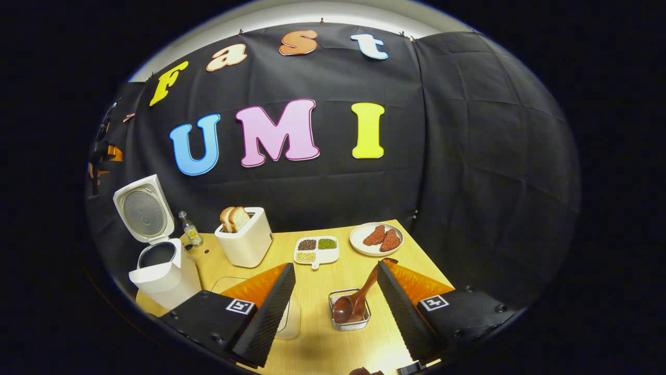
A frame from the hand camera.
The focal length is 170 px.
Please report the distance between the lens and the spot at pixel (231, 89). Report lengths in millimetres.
518 millimetres
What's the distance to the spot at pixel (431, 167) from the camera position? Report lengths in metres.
0.821 metres
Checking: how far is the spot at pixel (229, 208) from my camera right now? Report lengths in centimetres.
47.7 centimetres
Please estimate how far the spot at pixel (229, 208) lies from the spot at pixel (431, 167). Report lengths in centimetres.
98.9 centimetres
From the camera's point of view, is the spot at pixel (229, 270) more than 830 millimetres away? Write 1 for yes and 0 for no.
0
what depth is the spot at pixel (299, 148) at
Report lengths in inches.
27.6 inches
